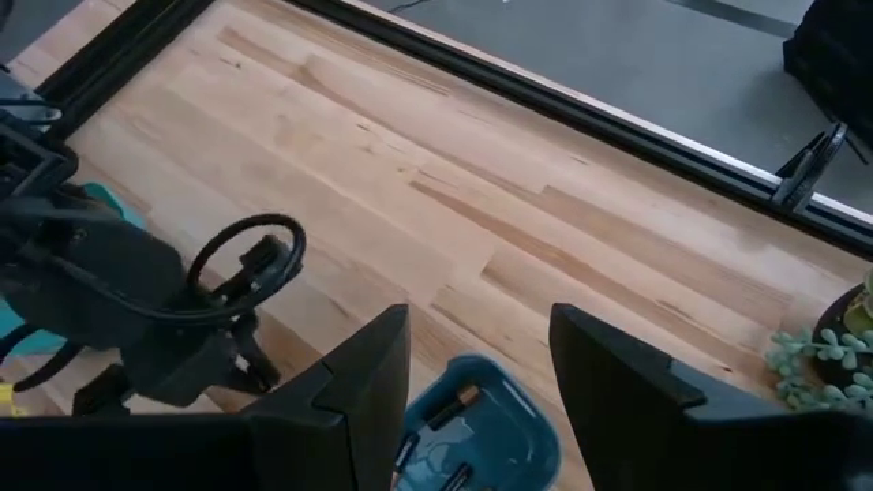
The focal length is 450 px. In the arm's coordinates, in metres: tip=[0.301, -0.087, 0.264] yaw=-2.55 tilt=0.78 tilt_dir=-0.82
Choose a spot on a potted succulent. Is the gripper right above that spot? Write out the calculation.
Potted succulent: pixel (835, 345)
Spot straight below the gripper: (509, 400)
Error right in the picture ≈ 0.221 m
Error up in the picture ≈ 0.032 m
Picture right, in the arm's axes = (cos(yaw), sin(yaw)) = (cos(-2.55), sin(-2.55)) = (-0.830, -0.558)
Picture up, in the arm's axes = (-sin(yaw), cos(yaw)) = (0.558, -0.830)
Move = error right * picture right + error up * picture up = 0.221 * (-0.830, -0.558) + 0.032 * (0.558, -0.830) = (-0.166, -0.150) m
New position = tip + move = (0.301, -0.087) + (-0.166, -0.150) = (0.135, -0.237) m
Distance to move = sqrt((-0.166)^2 + (-0.150)^2) = 0.224 m
Lined up (within 0.02 m)? 0.224 >= 0.02, so no
